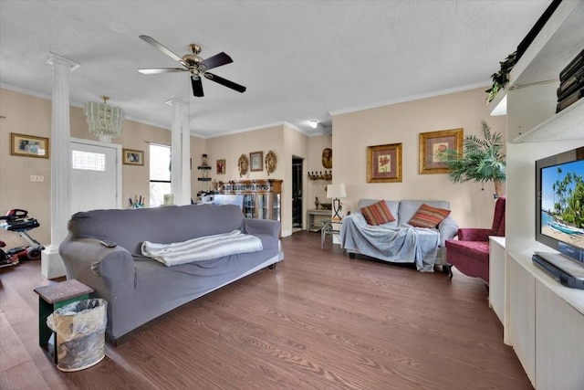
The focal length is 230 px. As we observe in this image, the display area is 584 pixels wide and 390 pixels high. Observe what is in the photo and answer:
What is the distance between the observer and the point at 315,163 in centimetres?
642

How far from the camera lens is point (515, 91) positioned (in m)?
1.53

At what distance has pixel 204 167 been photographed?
6.62 meters

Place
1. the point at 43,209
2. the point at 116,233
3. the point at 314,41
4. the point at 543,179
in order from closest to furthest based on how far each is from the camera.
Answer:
the point at 543,179 < the point at 116,233 < the point at 314,41 < the point at 43,209

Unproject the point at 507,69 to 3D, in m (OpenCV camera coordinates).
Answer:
(1.45, -0.84, 1.58)

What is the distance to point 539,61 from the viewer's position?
1.27m

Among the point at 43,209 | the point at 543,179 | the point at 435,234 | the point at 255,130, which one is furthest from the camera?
the point at 255,130

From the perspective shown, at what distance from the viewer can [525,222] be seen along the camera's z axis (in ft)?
4.97

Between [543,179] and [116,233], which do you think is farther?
[116,233]

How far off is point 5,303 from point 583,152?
14.1ft

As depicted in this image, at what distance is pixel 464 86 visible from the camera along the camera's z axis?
363 centimetres

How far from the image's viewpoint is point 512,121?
5.01 feet

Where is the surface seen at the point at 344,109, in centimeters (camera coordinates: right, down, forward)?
(105, -171, 467)

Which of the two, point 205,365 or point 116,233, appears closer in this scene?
point 205,365

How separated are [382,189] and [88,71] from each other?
4894 millimetres

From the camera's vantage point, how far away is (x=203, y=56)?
9.28 feet

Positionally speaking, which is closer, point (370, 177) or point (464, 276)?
point (464, 276)

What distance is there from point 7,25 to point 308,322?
400cm

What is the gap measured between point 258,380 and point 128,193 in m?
5.19

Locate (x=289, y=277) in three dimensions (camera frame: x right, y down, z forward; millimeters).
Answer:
(-28, 1005, 2865)

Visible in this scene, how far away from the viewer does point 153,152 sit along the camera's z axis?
18.5 ft

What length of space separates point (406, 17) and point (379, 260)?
2.98 meters

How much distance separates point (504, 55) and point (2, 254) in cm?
683
